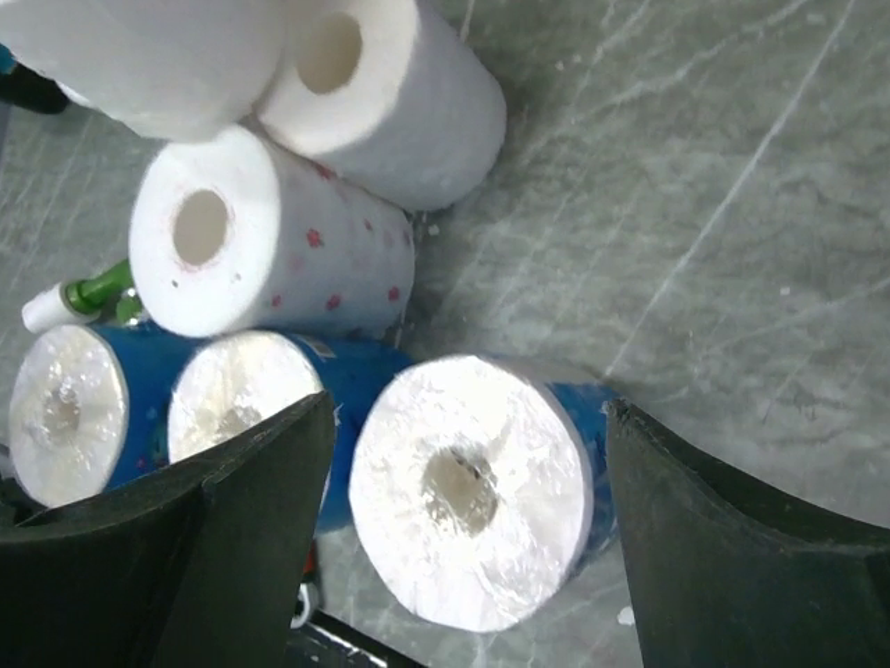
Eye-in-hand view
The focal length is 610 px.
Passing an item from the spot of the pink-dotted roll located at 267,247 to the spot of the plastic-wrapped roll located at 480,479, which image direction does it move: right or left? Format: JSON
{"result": "right"}

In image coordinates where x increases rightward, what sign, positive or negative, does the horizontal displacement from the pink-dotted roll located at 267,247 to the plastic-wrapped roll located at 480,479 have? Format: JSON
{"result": "positive"}

